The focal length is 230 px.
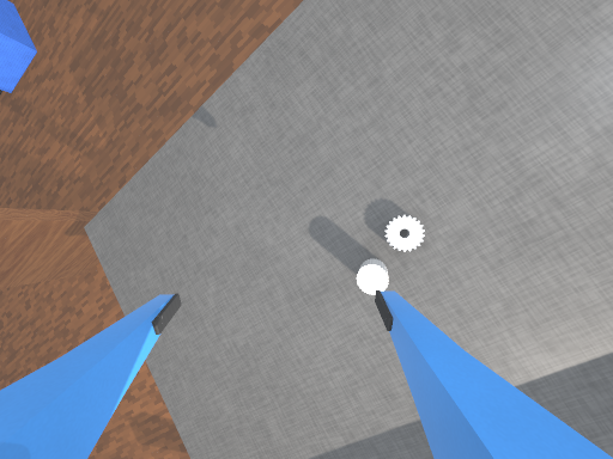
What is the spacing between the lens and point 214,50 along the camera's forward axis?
1.323 m

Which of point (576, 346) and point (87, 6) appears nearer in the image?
point (576, 346)

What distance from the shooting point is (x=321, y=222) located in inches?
8.25

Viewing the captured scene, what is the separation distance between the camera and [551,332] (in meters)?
0.161

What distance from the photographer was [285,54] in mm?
216

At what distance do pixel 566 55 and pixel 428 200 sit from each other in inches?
4.92

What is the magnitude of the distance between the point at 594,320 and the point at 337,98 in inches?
9.68

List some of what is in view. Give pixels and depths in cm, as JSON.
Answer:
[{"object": "gear", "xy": [408, 240], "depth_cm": 17.7}, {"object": "cap", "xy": [372, 276], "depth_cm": 17.0}]

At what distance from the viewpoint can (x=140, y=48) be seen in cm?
149.7

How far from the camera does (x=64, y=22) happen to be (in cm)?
172.5

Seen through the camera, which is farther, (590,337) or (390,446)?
(390,446)

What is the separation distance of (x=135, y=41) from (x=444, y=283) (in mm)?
2209

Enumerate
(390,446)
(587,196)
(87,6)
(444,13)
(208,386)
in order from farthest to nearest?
(87,6)
(208,386)
(390,446)
(444,13)
(587,196)

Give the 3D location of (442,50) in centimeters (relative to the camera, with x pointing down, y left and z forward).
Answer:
(-13.7, -10.4, 17.7)

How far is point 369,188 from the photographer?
196 millimetres

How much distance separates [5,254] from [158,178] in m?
1.560

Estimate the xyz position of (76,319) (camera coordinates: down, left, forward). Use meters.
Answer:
(0.694, 1.769, 1.772)

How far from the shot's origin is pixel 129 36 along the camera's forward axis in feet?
4.998
